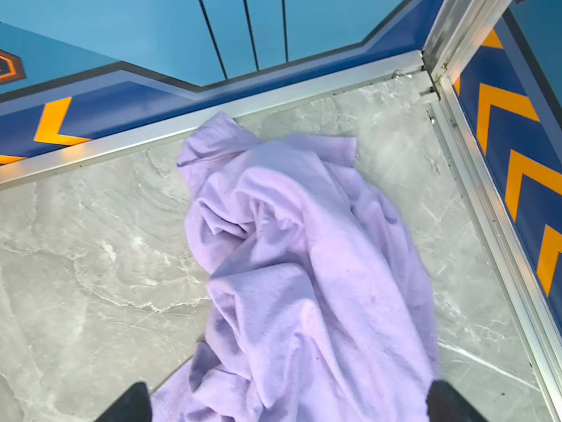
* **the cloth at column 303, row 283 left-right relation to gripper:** right
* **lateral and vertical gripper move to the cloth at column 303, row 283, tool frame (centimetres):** right 1.4, down 8.6
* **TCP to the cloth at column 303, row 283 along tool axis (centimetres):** 15.8
